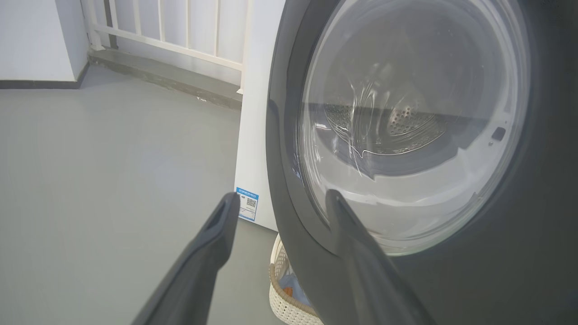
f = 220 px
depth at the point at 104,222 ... 0.559 metres
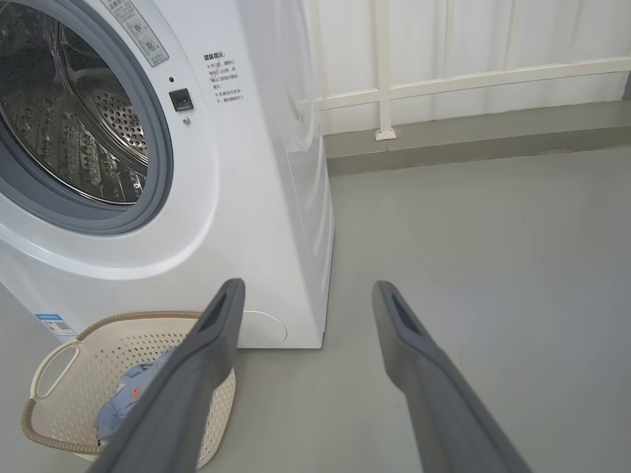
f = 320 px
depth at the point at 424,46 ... 1.013 metres
